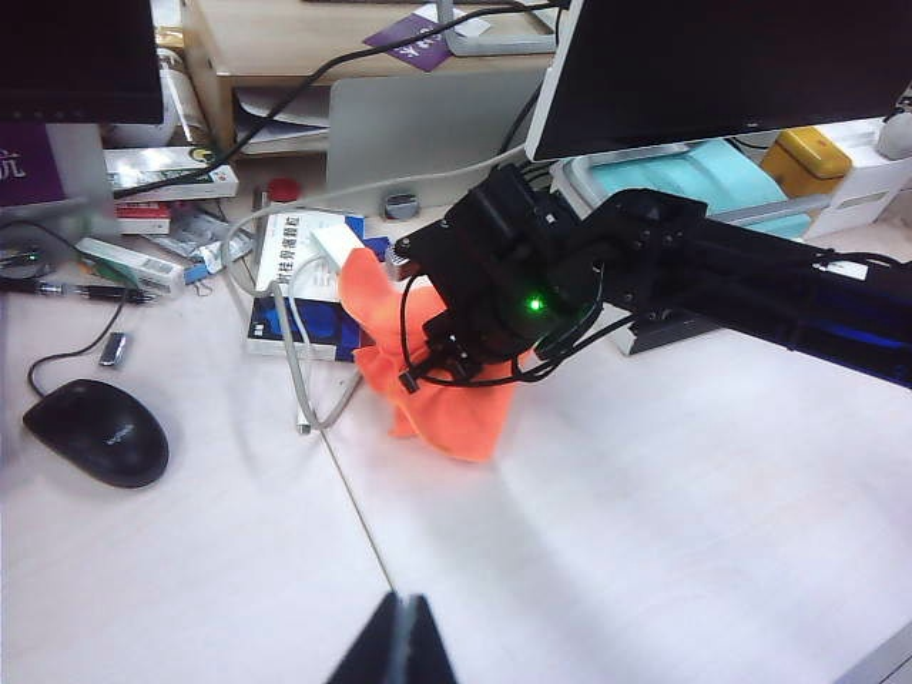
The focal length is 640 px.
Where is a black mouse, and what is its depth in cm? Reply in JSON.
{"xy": [90, 421], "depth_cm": 46.6}
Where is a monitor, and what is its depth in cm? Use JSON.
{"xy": [644, 74], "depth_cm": 53.4}
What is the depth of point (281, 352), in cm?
57.7
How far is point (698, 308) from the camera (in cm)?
36.7
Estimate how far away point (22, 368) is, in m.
0.52
